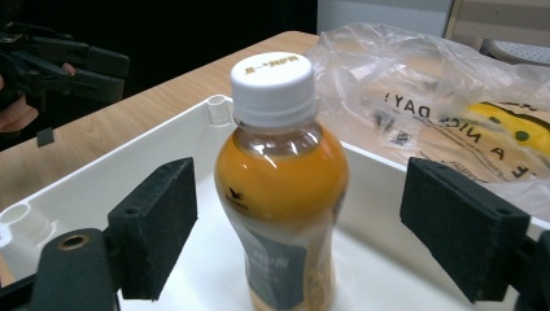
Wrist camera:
the white cap at <274, 92> camera range - 9.2 cm
greater camera distance (the spot at <375, 210>, the spot at <487, 182>) - The spot at <487, 182>
depth reading for the white plastic tray at <161, 139> - 24.5 cm
